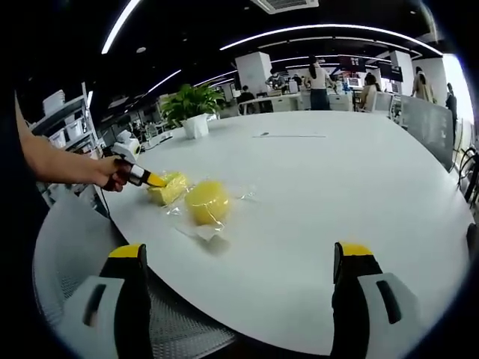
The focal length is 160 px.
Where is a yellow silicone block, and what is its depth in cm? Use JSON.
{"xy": [206, 201], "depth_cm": 24.1}
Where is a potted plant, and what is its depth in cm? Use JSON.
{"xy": [191, 102], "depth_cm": 78.0}
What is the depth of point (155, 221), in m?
0.29
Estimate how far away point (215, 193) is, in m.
0.26
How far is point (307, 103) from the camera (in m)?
2.77
